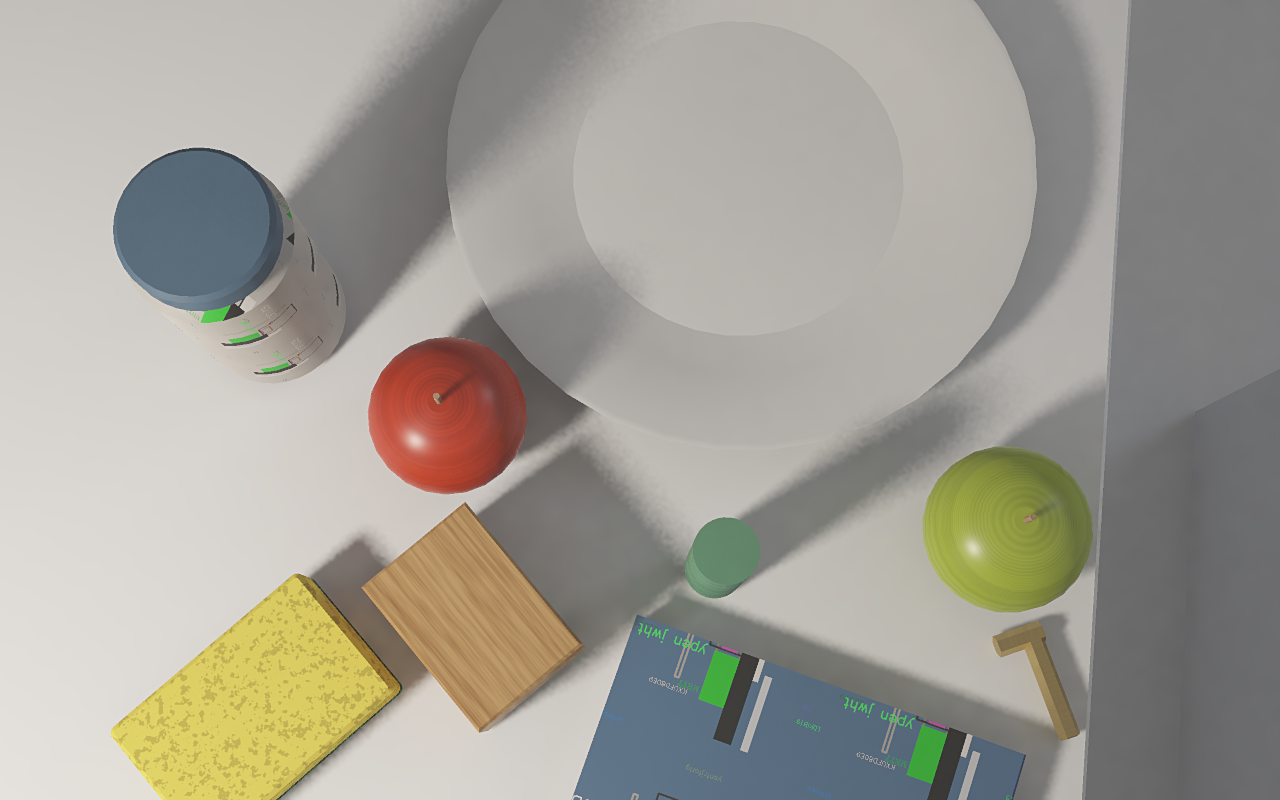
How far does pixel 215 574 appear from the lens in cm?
64.0

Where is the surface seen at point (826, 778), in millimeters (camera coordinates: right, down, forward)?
(76, 154, 612)

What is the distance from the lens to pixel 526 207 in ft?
2.174

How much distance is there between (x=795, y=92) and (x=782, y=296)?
3.79 inches

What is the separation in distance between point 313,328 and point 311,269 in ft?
0.120

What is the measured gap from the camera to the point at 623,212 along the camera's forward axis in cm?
67.0

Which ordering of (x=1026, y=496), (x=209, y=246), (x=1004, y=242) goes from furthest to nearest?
1. (x=1004, y=242)
2. (x=1026, y=496)
3. (x=209, y=246)

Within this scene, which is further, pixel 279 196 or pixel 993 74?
pixel 993 74

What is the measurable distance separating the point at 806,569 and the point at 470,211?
0.212 m

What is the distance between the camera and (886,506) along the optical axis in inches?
25.57

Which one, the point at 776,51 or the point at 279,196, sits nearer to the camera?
the point at 279,196

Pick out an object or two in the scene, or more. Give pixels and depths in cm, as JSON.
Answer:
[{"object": "block", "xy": [473, 618], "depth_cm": 59.4}, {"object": "cylinder", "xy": [722, 557], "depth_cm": 56.8}]

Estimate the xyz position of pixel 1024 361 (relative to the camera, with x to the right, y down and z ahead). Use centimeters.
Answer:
(17.0, -1.7, 66.3)

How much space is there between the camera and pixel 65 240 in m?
0.669

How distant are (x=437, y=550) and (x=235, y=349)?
112 mm

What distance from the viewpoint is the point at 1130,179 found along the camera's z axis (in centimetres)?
160.9

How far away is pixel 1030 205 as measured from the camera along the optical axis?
65.2cm

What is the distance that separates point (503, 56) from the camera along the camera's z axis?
2.189ft
